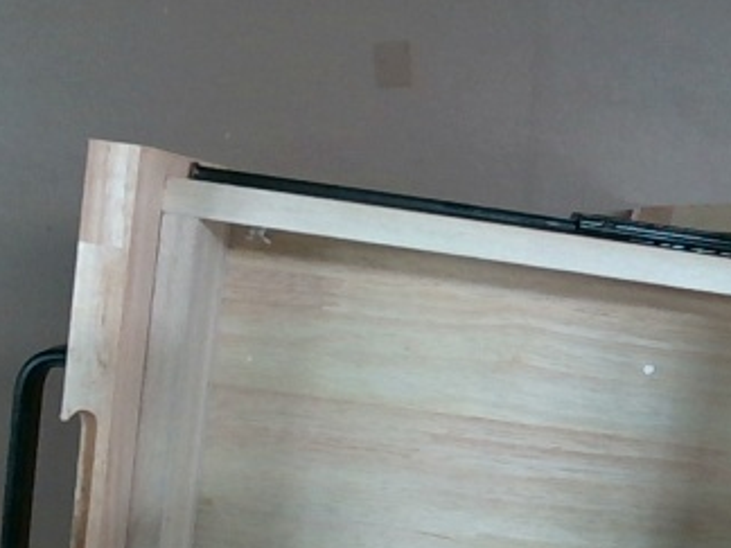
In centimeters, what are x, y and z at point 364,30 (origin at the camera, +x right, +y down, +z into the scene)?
(0.0, -15.9, 58.3)

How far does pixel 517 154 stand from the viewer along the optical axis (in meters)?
0.587

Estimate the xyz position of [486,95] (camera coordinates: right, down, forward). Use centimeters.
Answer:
(8.1, -11.8, 58.5)

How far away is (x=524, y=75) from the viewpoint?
0.584 meters

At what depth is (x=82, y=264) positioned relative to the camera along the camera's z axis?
284mm

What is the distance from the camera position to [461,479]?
1.276 feet

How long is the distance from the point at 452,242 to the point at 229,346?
12.2cm

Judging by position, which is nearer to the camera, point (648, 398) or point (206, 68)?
point (648, 398)

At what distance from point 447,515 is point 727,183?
33.2cm

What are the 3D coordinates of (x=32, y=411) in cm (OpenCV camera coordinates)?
(-12.8, 5.3, 33.7)

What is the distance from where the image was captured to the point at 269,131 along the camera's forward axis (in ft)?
1.932

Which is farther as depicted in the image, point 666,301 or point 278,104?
point 278,104

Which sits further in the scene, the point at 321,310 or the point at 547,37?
the point at 547,37

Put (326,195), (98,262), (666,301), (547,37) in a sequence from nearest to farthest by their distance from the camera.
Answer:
(98,262), (326,195), (666,301), (547,37)

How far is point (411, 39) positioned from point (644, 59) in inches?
6.09

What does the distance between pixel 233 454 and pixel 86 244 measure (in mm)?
141

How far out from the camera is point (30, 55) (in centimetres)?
58.9

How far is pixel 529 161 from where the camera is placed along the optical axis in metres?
0.587

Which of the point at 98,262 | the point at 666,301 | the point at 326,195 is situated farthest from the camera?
the point at 666,301

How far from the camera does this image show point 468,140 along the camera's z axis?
58.7 cm

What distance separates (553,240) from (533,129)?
290 millimetres

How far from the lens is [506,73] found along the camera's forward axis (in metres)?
0.584

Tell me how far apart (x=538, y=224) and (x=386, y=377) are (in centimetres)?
10.3
